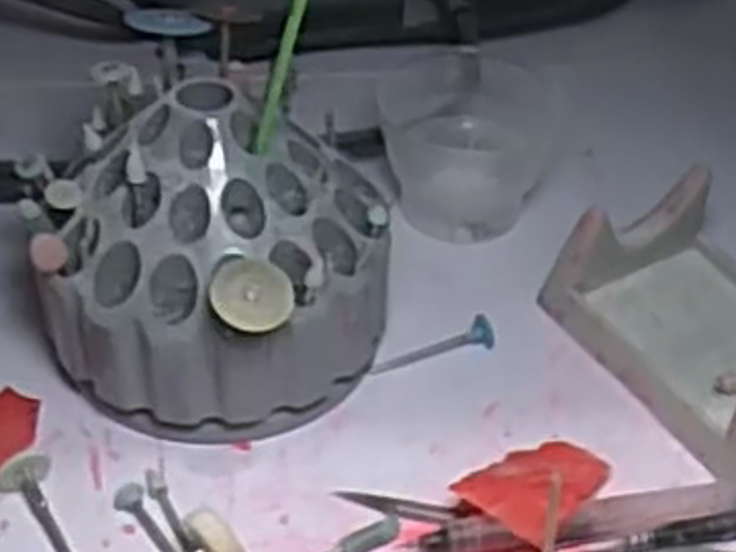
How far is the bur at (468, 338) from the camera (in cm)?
41.6
